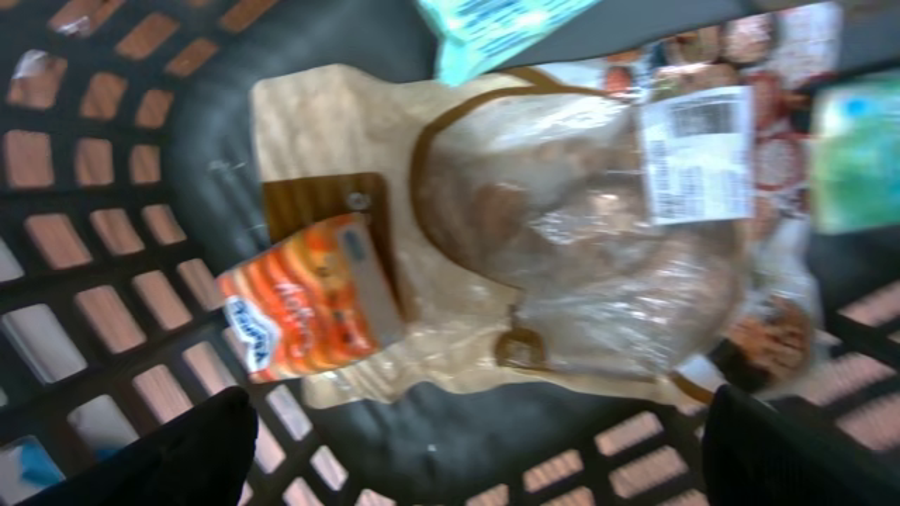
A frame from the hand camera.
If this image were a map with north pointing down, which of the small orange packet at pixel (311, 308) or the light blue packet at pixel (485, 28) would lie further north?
the small orange packet

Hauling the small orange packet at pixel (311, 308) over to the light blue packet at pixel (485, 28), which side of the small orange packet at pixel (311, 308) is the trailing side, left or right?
left

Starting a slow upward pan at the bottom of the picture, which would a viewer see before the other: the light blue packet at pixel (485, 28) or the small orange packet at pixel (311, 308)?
the small orange packet

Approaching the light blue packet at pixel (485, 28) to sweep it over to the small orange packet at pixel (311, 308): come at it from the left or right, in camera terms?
right

